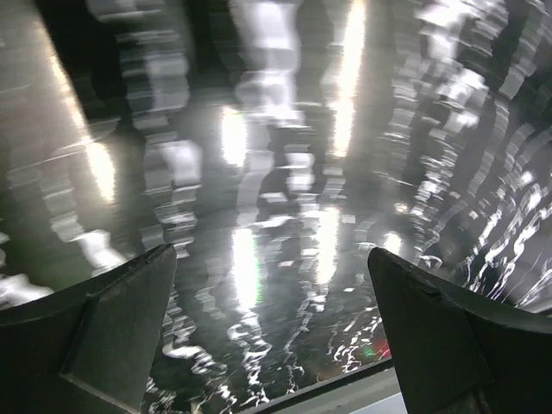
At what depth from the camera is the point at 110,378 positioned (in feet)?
0.29

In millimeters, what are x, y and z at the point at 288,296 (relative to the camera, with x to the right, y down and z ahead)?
(10, 75, 292)

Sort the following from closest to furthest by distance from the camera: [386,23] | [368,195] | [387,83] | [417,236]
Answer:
[386,23] < [387,83] < [368,195] < [417,236]

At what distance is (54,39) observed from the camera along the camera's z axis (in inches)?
5.08

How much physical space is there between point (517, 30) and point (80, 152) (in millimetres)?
254

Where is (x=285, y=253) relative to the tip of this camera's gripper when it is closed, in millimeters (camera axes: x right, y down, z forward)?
(8, 13, 105)

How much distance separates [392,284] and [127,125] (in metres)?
0.14

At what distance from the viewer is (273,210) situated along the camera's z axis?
0.22m

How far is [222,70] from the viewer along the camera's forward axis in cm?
15.7

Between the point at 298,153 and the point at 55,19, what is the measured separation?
5.07 inches

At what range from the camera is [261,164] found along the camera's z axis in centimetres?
19.8

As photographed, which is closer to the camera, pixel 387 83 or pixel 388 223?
pixel 387 83

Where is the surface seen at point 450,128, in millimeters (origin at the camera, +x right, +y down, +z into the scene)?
(121, -57, 233)

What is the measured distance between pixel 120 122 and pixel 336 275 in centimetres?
21.4

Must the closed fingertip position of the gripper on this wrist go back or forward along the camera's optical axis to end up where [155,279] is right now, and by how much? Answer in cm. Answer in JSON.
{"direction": "back", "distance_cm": 2.8}

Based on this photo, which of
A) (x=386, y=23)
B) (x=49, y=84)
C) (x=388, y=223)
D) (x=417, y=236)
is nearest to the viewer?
(x=49, y=84)

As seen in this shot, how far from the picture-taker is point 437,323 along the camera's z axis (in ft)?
0.28

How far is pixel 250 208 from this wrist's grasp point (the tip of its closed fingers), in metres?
0.07

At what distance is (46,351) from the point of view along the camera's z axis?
63mm

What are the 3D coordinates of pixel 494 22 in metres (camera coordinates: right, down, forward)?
(0.125, -0.108, 0.191)

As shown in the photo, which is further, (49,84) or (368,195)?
(368,195)

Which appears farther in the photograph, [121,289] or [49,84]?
[49,84]

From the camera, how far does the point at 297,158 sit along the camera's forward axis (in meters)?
0.20

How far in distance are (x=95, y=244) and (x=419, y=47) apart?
21.5 centimetres

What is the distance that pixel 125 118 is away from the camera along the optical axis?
0.511ft

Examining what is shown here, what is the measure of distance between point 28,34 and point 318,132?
140 millimetres

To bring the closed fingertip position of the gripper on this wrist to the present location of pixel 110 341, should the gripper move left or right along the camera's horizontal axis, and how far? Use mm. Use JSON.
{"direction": "left", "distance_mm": 42}
